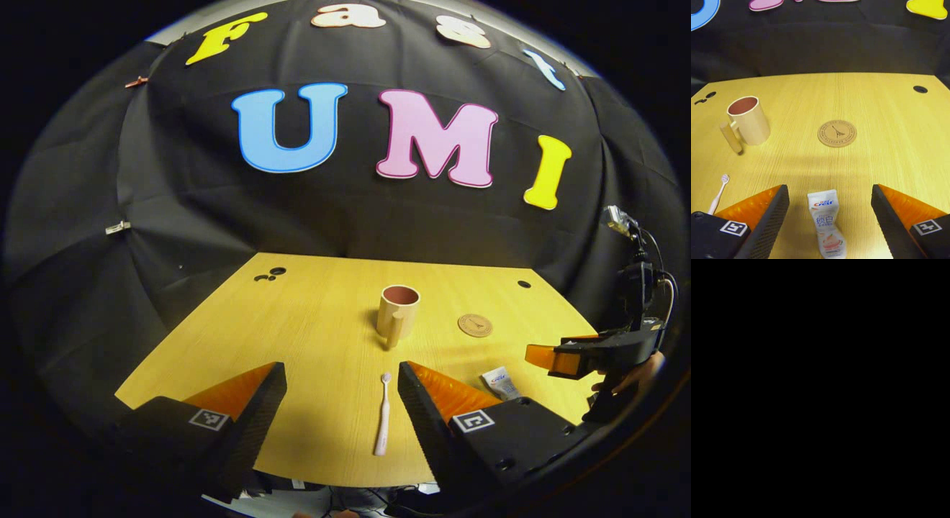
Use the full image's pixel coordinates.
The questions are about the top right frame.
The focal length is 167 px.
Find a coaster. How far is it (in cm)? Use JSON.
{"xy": [836, 134], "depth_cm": 39.1}
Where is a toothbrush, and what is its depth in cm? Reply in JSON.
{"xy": [719, 192], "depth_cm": 25.1}
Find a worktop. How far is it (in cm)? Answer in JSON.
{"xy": [911, 157], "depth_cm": 31.2}
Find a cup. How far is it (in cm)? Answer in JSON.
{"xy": [748, 121], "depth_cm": 32.7}
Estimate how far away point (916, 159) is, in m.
0.30
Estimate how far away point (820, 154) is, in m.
0.34
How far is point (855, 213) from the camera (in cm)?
22.8
